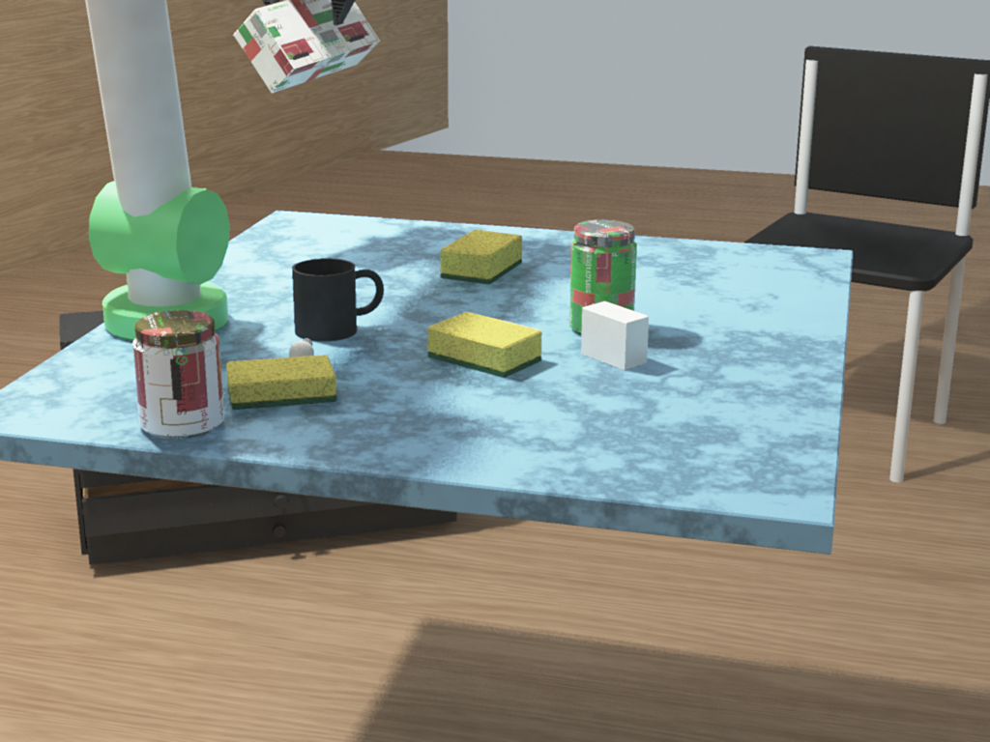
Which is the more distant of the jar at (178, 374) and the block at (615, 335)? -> My answer is the block.
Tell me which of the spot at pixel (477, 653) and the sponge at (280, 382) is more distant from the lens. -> The spot at pixel (477, 653) is deeper.
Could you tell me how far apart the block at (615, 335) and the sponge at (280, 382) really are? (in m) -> 0.37 meters
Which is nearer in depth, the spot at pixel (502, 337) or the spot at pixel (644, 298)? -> The closer one is the spot at pixel (502, 337).
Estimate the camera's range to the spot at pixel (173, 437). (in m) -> 1.44 meters from the camera.
